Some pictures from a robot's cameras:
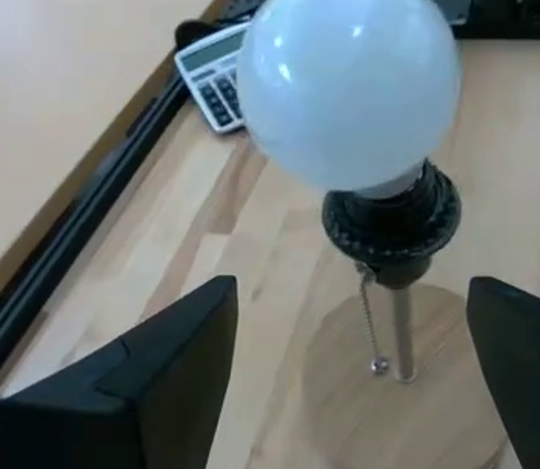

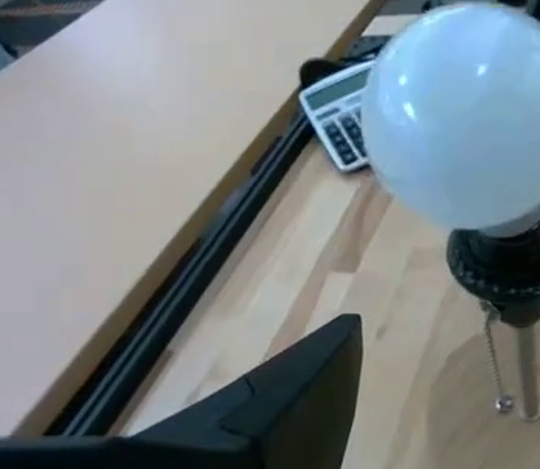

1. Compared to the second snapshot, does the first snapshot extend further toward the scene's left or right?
right
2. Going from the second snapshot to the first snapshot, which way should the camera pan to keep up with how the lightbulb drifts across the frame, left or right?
left
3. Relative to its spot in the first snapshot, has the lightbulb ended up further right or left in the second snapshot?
right
